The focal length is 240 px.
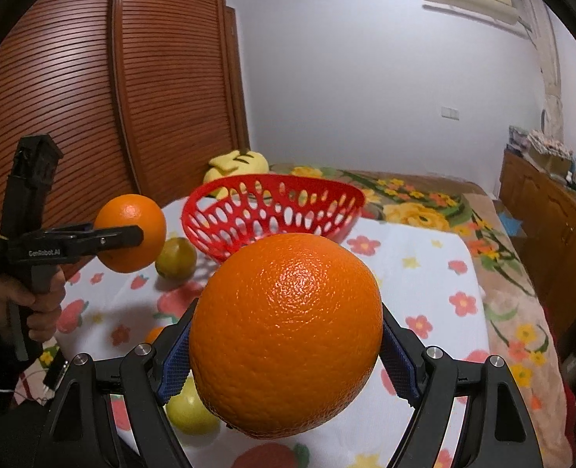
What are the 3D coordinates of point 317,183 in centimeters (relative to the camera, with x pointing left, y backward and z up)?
(-4.8, -38.6, 8.3)

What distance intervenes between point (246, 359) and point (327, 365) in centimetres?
2.4

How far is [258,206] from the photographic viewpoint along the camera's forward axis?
1.353ft

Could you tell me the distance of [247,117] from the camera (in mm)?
2262

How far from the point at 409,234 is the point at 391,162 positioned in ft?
6.08

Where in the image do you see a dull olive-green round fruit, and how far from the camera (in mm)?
(177, 257), 307 mm

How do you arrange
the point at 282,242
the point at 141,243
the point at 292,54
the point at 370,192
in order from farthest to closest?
the point at 292,54
the point at 370,192
the point at 141,243
the point at 282,242

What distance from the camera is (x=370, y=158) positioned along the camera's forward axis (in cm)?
202.6

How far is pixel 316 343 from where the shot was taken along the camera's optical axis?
0.06m

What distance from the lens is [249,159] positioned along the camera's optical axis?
125.0 cm

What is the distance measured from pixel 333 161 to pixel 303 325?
90.23 inches

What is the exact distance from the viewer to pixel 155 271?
351 millimetres

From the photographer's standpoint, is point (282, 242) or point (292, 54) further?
point (292, 54)

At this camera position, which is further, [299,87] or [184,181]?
[299,87]

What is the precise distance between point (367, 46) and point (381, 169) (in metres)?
1.14

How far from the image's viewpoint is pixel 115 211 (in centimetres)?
17.7

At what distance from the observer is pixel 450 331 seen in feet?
0.71

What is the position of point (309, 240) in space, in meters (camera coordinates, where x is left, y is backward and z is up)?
(-0.008, -0.093, -0.002)

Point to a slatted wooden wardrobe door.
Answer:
(61,95)
